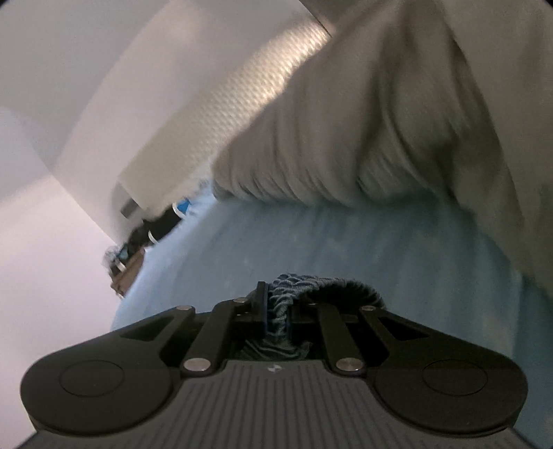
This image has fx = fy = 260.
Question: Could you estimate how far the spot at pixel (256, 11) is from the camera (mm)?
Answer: 1302 mm

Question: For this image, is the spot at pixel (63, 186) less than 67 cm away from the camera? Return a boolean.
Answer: false

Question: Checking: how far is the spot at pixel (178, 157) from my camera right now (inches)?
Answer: 62.4 in

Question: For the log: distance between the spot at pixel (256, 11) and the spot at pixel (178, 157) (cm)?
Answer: 114.9 cm

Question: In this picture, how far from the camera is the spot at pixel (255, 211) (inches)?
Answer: 25.9 in

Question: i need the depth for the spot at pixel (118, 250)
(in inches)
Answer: 64.6 in

